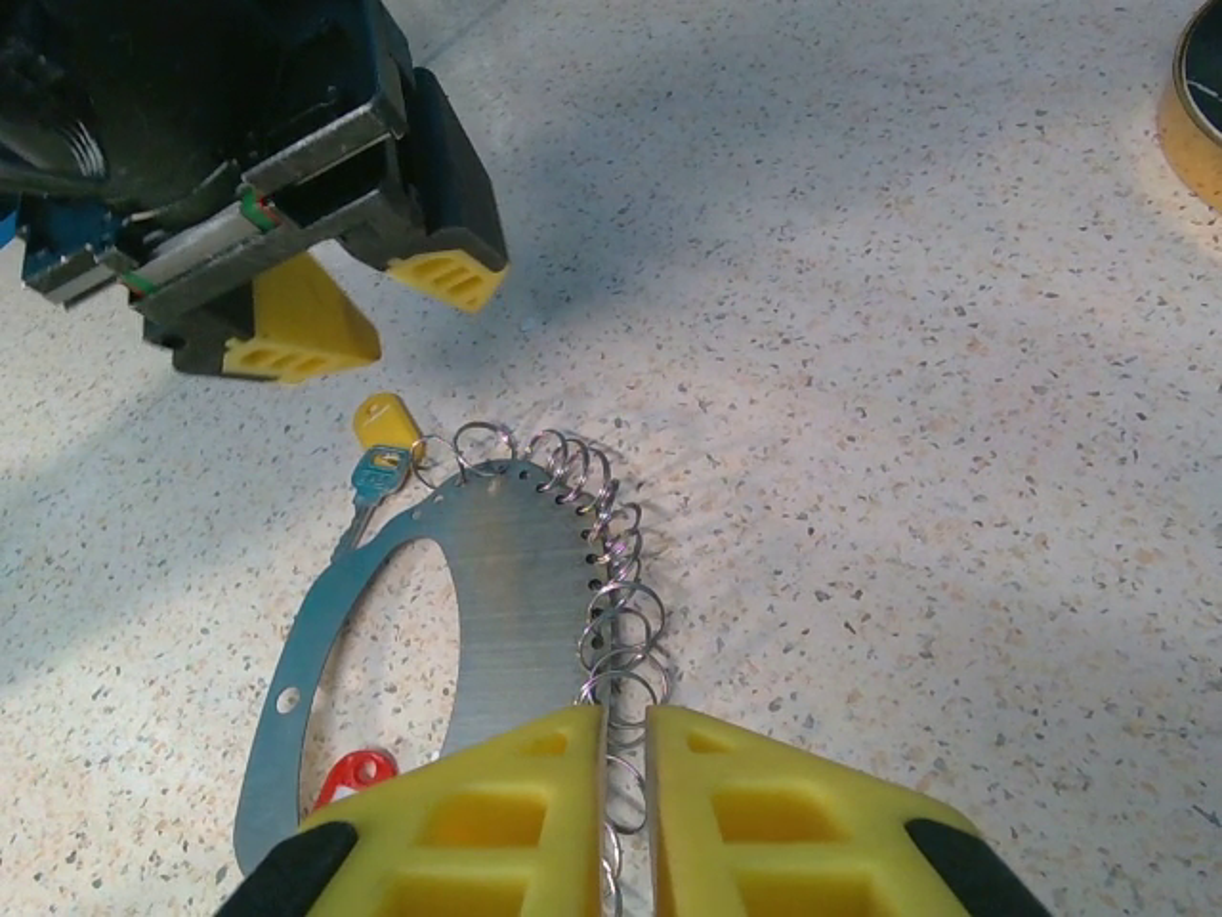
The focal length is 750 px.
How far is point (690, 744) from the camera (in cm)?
7.9
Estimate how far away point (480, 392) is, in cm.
30.4
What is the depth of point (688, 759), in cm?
7.5
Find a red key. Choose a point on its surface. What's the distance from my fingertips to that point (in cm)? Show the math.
Where the fingertips would meet: at (624, 743), depth ~ 9.3 cm
Red key: at (354, 774), depth ~ 22.7 cm
Ahead = object depth - fingertip depth = 22.7 - 9.3 = 13.4 cm
Right of the fingertips ~ -8.1 cm
Down from the fingertips ~ 6.0 cm
Total distance = sqrt(ahead**2 + right**2 + down**2) = sqrt(13.4**2 + (-8.1)**2 + 6.0**2) = 16.8 cm
